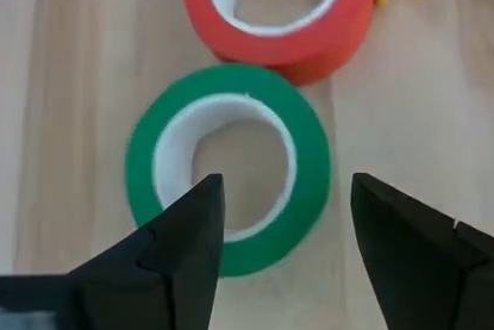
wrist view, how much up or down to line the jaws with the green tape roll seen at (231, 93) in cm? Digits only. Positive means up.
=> 2.6
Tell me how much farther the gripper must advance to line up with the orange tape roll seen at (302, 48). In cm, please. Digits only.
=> 2.1
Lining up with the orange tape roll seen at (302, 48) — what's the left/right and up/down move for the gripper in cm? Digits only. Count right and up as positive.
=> (0.2, 3.8)
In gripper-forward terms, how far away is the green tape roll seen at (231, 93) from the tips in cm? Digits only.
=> 1.5
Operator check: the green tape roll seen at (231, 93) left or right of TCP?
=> left
